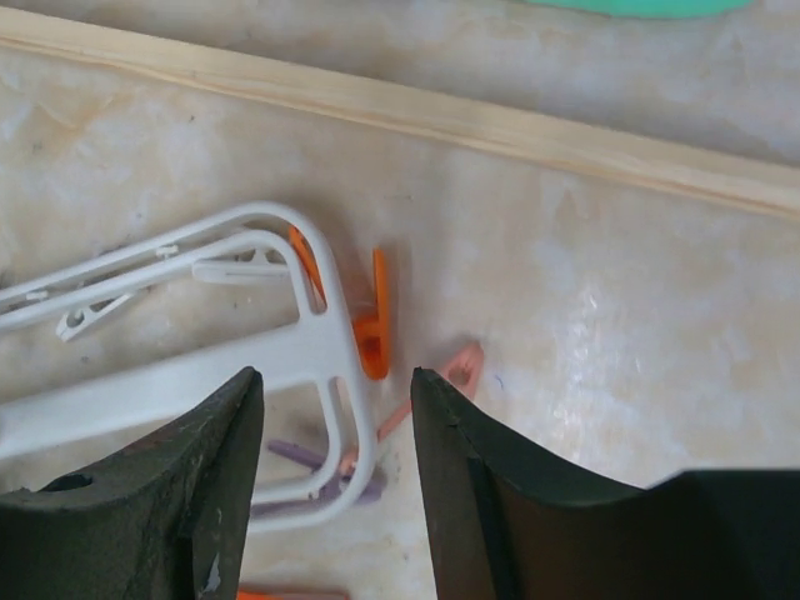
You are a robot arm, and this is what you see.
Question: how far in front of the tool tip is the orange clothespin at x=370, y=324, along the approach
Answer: 72 mm

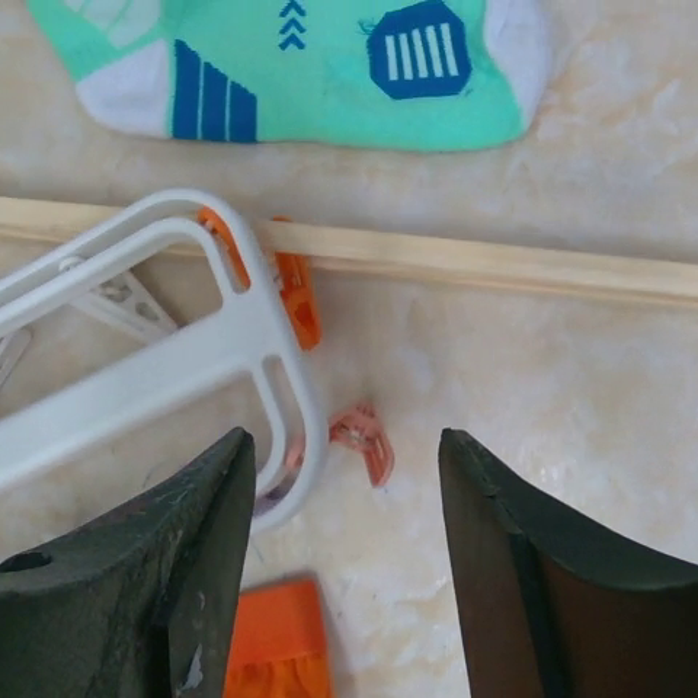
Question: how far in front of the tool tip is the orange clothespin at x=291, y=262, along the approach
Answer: 123 mm

